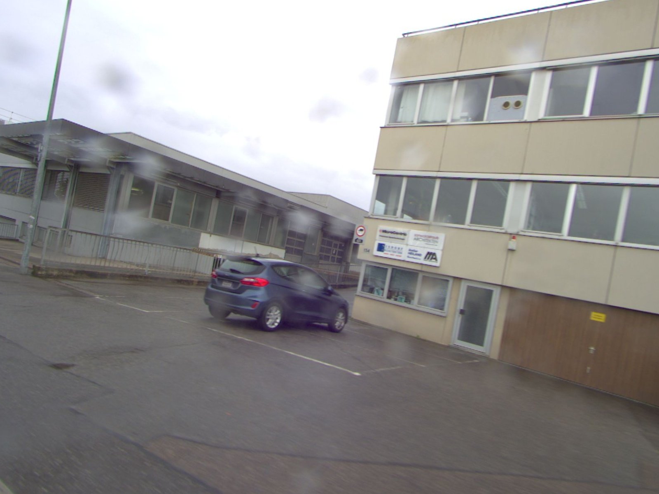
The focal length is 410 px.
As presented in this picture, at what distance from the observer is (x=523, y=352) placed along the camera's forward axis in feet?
37.9

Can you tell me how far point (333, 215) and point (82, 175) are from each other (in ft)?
59.4

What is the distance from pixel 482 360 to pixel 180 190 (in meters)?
17.8

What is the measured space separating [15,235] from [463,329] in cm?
2889

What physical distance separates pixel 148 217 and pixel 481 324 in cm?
1690

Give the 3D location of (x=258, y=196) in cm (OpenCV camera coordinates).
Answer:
(-396, -271, 2270)

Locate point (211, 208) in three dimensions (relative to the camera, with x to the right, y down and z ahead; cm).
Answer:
(-700, -223, 2418)

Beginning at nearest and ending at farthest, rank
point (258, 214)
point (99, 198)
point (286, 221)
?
point (99, 198) < point (258, 214) < point (286, 221)

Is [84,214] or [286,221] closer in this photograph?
[84,214]

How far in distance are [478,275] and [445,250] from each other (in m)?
1.30

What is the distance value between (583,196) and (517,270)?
4511 mm

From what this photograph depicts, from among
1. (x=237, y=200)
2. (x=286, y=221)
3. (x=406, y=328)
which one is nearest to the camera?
(x=406, y=328)

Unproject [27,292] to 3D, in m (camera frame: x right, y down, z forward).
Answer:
(-6.33, 0.91, 8.42)

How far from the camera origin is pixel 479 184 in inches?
600

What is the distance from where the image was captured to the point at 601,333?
10593 mm

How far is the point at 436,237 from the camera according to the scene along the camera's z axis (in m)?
13.3

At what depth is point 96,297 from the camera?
9297 mm

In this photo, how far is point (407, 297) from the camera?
14762 mm

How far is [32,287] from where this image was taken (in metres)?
9.18

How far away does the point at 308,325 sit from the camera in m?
10.5

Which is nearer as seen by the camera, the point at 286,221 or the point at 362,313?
the point at 362,313

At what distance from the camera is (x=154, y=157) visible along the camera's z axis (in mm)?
17541
